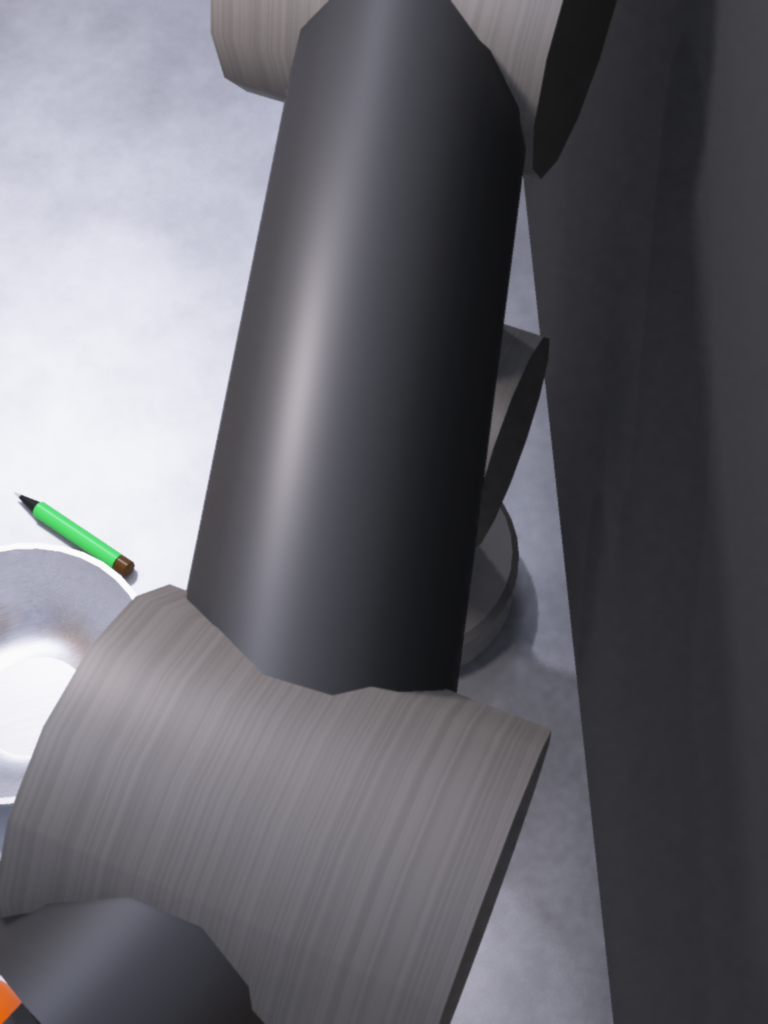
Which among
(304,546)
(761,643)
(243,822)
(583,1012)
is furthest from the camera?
(583,1012)

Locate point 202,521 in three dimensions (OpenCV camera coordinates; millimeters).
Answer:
(-49, 3, 374)

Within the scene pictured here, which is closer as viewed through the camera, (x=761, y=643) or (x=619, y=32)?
(x=761, y=643)

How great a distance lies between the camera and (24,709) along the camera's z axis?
735mm

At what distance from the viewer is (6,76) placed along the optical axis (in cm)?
98.8

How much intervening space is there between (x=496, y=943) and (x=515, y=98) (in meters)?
0.425

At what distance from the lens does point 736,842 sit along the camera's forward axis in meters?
0.425

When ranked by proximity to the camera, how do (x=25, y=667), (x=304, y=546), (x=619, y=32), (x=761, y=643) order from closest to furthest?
(x=304, y=546) < (x=761, y=643) < (x=619, y=32) < (x=25, y=667)

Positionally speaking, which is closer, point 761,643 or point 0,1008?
point 761,643

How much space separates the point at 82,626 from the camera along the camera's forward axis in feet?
2.456

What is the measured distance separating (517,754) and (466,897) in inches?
1.58

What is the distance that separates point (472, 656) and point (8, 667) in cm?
25.2

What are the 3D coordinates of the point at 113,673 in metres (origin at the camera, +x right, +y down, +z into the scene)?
(-0.065, 0.039, 0.332)

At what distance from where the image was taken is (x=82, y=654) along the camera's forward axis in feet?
2.458

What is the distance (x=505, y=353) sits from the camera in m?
0.587

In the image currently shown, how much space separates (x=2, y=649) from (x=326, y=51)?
1.458 ft

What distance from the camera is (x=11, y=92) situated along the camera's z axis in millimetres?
980

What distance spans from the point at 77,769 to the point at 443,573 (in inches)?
4.19

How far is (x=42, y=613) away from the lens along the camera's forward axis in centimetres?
75.1

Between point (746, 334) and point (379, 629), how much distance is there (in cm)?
14.5

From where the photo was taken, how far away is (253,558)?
1.156 feet

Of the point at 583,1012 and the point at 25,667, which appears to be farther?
the point at 25,667

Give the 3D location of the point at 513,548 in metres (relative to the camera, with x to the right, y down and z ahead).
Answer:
(0.071, 0.020, 0.750)
